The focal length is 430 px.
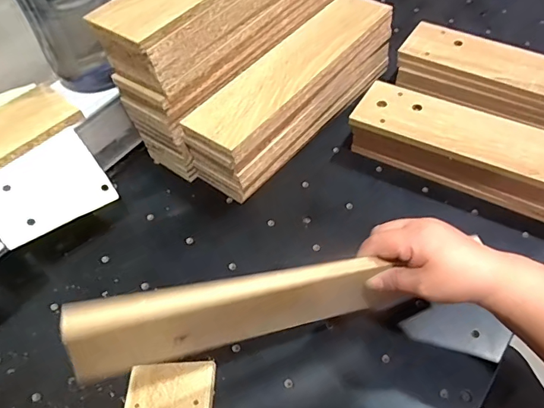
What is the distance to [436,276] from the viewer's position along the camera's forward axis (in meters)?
0.336

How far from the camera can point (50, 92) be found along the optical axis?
620 millimetres

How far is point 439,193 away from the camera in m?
0.591

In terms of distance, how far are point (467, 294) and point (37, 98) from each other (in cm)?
56.8

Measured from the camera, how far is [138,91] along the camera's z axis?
57.3 centimetres

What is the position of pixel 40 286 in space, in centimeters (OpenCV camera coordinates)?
(-29.0, 10.9, 58.3)

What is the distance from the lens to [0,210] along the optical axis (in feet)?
1.772

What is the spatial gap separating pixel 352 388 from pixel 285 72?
42.4 centimetres

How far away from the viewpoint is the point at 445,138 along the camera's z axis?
1.830ft

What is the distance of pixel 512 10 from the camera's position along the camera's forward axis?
824 mm

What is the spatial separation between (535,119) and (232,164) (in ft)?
1.409

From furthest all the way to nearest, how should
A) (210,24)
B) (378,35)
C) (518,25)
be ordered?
(518,25)
(378,35)
(210,24)

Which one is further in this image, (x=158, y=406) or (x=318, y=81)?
(x=318, y=81)

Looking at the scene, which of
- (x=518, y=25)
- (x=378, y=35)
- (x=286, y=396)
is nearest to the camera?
(x=286, y=396)

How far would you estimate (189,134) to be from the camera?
586mm

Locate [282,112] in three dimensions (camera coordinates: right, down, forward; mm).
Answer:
(18, -116, 589)

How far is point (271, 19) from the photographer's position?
635 mm

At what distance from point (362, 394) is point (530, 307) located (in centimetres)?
20.1

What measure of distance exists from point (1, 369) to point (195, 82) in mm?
405

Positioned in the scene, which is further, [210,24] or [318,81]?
[318,81]

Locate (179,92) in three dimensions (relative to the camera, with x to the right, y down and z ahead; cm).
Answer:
(-10.8, -13.1, 56.4)

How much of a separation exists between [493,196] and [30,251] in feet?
2.042

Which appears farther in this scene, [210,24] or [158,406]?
[210,24]
